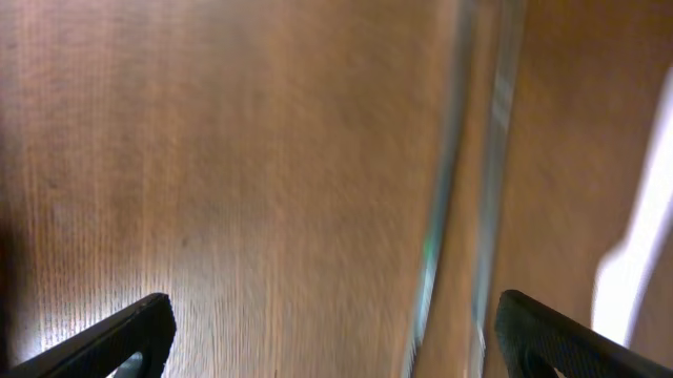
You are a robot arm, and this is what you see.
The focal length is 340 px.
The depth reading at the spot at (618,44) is 16.2cm.
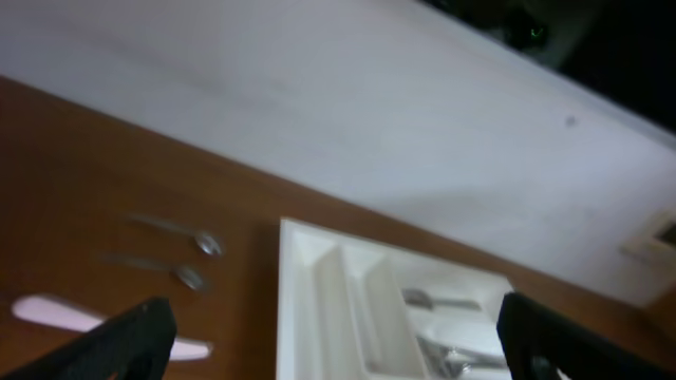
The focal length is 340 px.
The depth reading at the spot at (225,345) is 36.4cm.
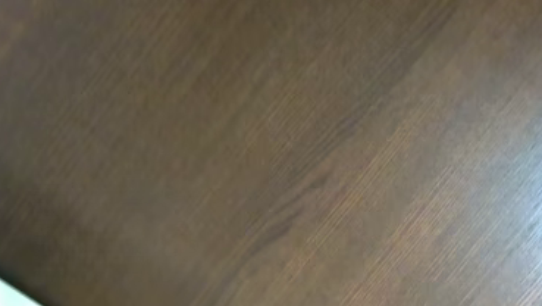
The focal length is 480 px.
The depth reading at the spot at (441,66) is 36.8cm.
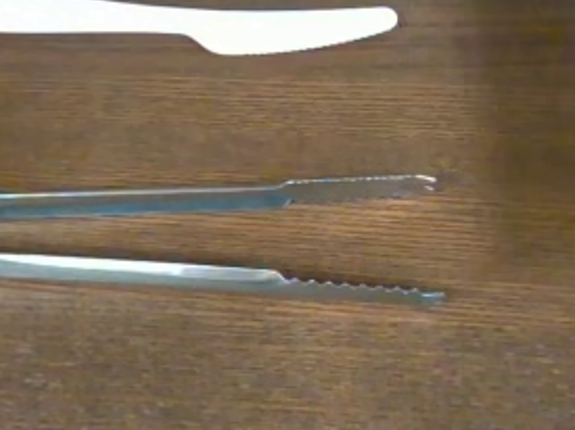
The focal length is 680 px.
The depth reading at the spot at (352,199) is 22.9cm.
